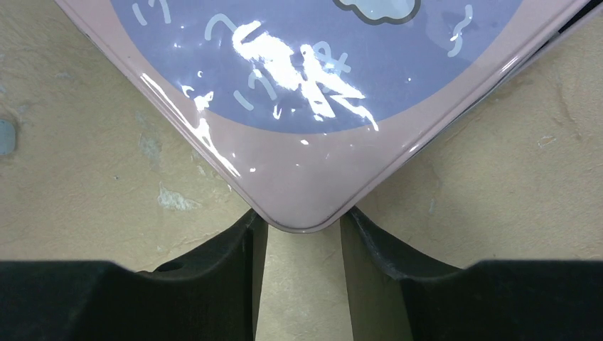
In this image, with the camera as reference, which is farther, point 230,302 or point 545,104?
point 545,104

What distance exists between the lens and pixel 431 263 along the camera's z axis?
0.076 meters

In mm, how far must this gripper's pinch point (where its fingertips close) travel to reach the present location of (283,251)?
56

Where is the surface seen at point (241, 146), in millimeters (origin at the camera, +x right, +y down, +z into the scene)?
(-24, -11, 113)

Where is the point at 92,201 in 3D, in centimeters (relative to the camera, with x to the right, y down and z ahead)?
(-14.4, 1.7, 20.4)

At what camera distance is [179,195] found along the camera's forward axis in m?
0.197

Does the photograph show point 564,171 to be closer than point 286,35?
No

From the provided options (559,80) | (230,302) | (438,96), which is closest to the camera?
(230,302)

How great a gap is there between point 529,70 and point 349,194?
0.140 metres

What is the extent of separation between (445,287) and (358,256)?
0.057 m

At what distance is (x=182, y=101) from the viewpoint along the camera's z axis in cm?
11.2

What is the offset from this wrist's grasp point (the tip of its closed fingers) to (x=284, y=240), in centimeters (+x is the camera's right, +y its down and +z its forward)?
(-1.2, 2.5, 4.3)

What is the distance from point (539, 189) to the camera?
176 mm

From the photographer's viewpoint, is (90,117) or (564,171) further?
(90,117)

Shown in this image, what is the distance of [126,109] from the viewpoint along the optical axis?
0.196m

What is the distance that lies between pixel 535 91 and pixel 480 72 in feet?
0.338

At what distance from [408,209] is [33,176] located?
24.7 centimetres

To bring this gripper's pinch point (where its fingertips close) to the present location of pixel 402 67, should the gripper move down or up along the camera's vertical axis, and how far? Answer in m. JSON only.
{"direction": "up", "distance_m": 0.051}

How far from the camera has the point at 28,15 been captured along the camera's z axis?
7.80 inches

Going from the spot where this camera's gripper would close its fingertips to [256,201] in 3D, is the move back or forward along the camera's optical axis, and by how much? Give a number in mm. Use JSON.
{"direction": "back", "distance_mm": 33}

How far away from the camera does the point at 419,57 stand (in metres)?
0.102

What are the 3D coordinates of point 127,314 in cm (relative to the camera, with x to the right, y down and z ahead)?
(-2.3, 1.8, 3.9)

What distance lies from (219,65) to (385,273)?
88 mm

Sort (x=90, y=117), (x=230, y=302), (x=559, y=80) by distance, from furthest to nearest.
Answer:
1. (x=90, y=117)
2. (x=559, y=80)
3. (x=230, y=302)

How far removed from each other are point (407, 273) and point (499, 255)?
0.494ft

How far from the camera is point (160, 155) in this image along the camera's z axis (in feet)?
0.645

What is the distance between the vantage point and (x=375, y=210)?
0.186 m
